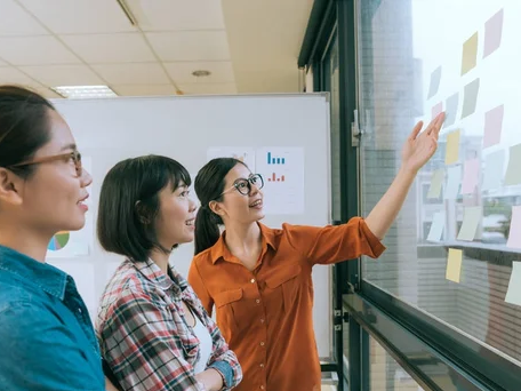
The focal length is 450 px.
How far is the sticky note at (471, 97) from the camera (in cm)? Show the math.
Endpoints: (472, 81), (467, 116)
True span ≈ 7.8 cm
Span in the image = √((472 − 467)² + (116 − 81)²) = 35 px
Depth = focal length × true span / span in the image = 450 × 7.8 / 35 = 100.3 cm
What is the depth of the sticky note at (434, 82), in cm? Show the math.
Endpoints: (436, 67), (432, 96)
True span ≈ 7.8 cm
Span in the image = √((436 − 432)² + (96 − 67)²) = 29 px
Depth = focal length × true span / span in the image = 450 × 7.8 / 29 = 121.0 cm
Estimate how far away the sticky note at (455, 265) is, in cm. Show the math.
Endpoints: (455, 248), (452, 281)
True span ≈ 8.0 cm
Span in the image = √((455 − 452)² + (281 − 248)²) = 33 px
Depth = focal length × true span / span in the image = 450 × 8.0 / 33 = 109.1 cm
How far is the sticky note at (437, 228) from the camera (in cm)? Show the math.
Endpoints: (442, 211), (433, 242)
True span ≈ 8.6 cm
Span in the image = √((442 − 433)² + (242 − 211)²) = 32 px
Depth = focal length × true span / span in the image = 450 × 8.6 / 32 = 120.9 cm
